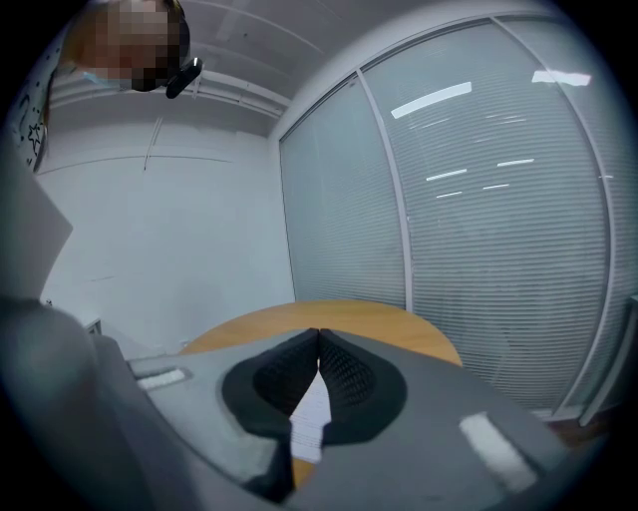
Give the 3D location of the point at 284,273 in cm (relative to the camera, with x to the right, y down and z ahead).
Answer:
(-37.6, 21.0, 153.5)

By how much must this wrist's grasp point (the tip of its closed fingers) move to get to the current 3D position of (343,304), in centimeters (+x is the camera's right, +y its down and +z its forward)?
(13.9, 24.4, 73.7)

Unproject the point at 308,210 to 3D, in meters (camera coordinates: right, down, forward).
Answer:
(-0.105, -0.377, 1.265)

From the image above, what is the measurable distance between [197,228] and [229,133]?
123.9 cm

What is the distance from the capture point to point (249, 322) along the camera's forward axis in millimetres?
704

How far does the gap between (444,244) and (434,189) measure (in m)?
0.270

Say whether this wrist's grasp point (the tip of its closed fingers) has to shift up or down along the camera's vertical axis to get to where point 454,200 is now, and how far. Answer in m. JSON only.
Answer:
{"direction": "up", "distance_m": 0.302}

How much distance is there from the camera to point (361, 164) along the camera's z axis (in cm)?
86.7

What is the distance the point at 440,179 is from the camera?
1.871 ft

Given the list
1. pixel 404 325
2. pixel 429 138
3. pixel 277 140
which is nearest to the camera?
pixel 404 325

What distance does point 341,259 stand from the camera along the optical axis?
1.060m

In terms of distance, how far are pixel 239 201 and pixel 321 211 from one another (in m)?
0.906

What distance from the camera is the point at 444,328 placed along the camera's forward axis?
599 millimetres

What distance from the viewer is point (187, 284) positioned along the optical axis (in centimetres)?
105.1

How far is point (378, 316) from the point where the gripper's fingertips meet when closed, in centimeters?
63.3

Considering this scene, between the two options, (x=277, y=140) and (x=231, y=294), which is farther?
(x=277, y=140)

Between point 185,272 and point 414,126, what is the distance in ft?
6.387

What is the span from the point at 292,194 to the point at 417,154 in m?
1.117

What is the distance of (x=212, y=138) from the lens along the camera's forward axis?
4.053ft

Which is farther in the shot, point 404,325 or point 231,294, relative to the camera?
point 231,294

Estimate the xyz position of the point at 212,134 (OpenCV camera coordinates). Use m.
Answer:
(-1.240, -1.374, 1.235)

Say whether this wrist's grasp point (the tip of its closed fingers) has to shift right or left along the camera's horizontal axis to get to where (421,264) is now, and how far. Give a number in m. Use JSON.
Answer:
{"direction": "right", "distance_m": 0.518}

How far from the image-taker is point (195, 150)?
3.691 feet

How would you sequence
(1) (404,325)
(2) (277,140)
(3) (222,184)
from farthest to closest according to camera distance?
(2) (277,140) → (3) (222,184) → (1) (404,325)

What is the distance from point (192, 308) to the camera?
105.0cm

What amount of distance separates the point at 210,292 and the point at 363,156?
1630mm

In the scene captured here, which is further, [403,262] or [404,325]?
[403,262]
